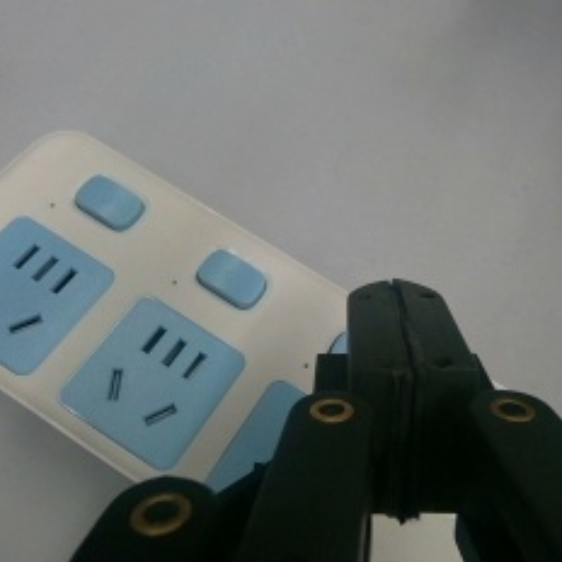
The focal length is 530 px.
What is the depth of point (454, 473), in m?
0.076
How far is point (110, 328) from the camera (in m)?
0.137
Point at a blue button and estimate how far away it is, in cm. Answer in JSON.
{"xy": [105, 199], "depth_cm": 15.0}
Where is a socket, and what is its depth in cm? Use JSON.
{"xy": [151, 383], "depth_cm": 13.3}
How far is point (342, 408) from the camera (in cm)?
6.9
